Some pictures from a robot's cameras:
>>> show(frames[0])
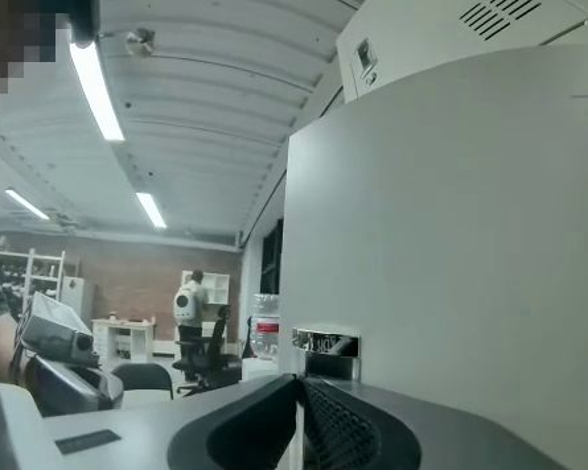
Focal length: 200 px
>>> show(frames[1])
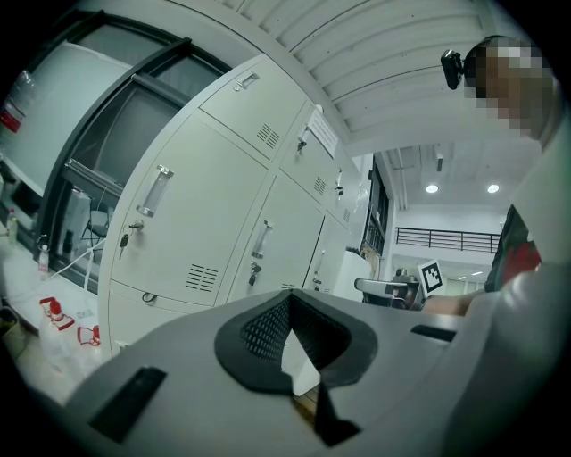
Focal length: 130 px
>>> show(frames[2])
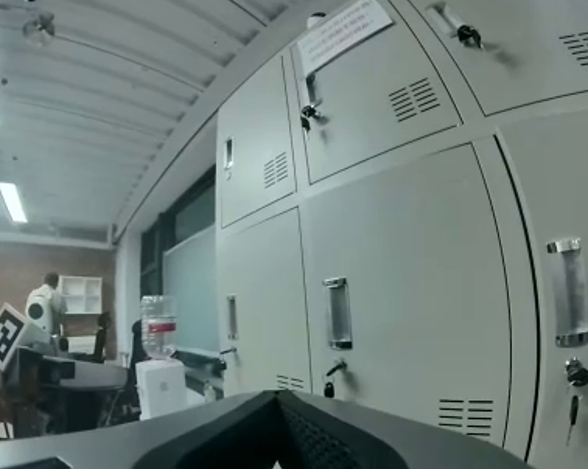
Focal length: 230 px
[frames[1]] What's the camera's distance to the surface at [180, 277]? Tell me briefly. 0.8 feet, roughly.
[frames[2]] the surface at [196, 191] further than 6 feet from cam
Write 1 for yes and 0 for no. 1
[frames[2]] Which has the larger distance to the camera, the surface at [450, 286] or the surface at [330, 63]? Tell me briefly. The surface at [330, 63], I'd say.
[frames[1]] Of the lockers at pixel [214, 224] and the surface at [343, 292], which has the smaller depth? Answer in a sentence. The lockers at pixel [214, 224] are closer to the camera.
